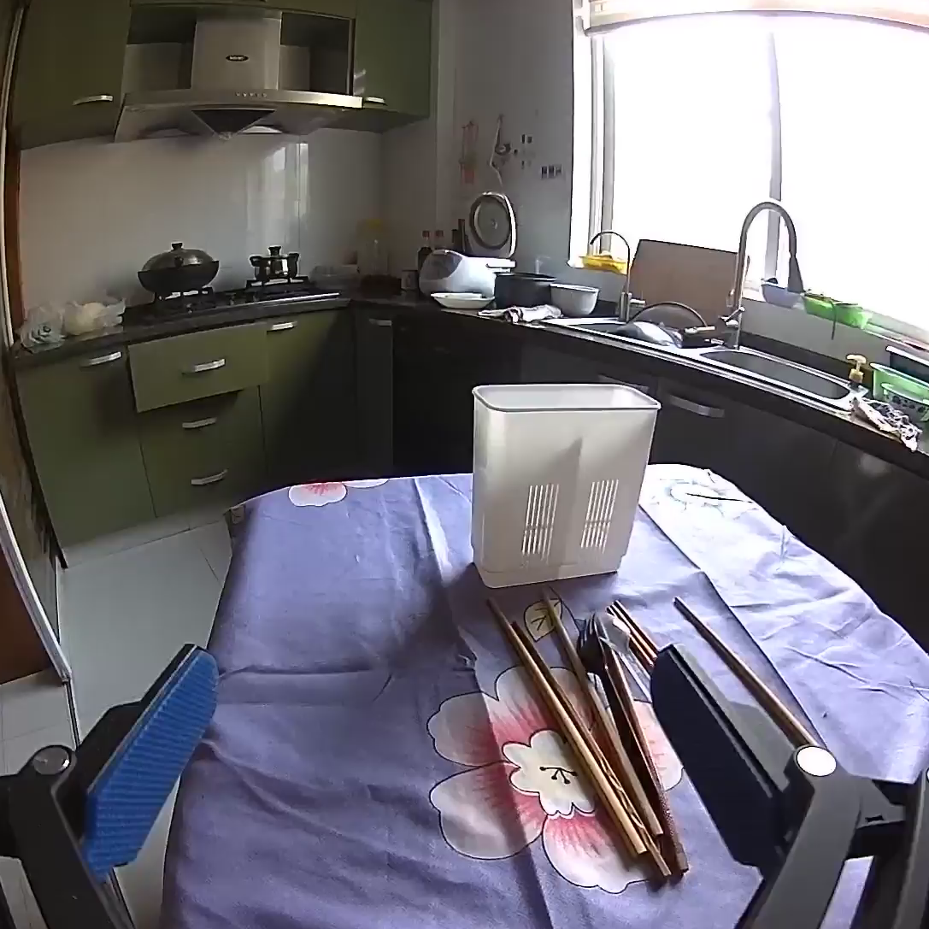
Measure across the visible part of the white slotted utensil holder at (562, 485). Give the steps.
Actual span ~ 16.7 cm
Opposite edges: (564, 384), (564, 579)
Span in pixels = 579 - 384 = 195 px
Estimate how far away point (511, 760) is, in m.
0.281
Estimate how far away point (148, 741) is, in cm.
7.7
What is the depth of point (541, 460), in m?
0.382
